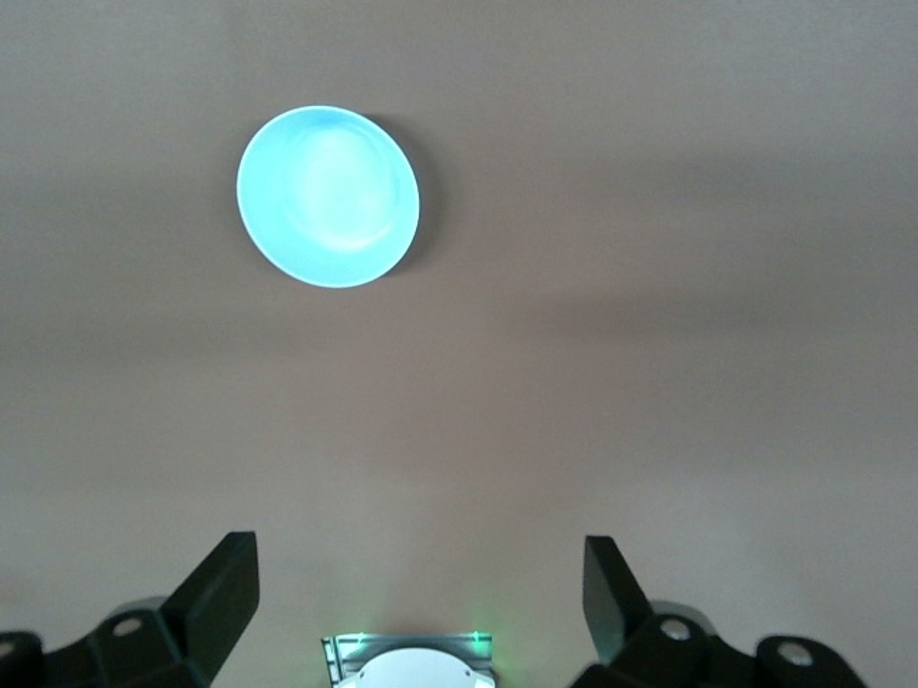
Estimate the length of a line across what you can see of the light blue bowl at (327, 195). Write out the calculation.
Physical size ≈ 12.1 cm
Edge pixels: (237, 197), (419, 197)
Size in pixels = 419 - 237 = 182 px
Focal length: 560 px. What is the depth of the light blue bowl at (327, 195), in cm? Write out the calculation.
Depth = focal length · physical size / size in pixels = 560 · 12.1 / 182 = 37.2 cm
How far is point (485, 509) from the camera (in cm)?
54.7
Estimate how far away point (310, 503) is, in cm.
54.1
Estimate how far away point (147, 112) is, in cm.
38.1
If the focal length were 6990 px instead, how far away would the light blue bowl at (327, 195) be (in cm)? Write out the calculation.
Depth = focal length · physical size / size in pixels = 6990 · 12.1 / 182 = 464.7 cm
